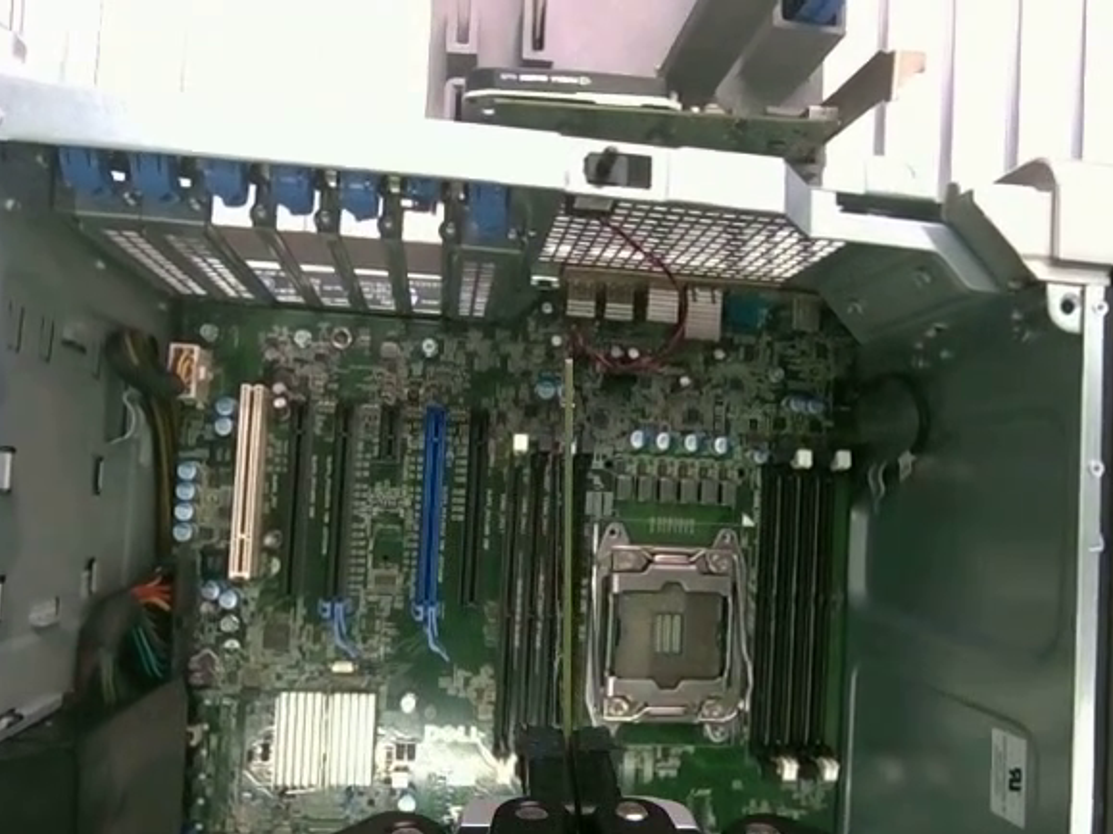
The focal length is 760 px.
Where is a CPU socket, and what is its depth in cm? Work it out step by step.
Pixel: (669, 606)
Edge pixels: (668, 546), (668, 721)
Span in the image = 721 - 546 = 175 px
Actual span ≈ 8.2 cm
Distance = focal length * actual span / span in the image = 760 * 8.2 / 175 = 35.6 cm
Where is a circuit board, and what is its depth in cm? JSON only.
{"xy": [379, 654], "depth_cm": 34.5}
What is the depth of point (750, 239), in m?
0.281
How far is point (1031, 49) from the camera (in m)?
0.420
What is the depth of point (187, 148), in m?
0.200
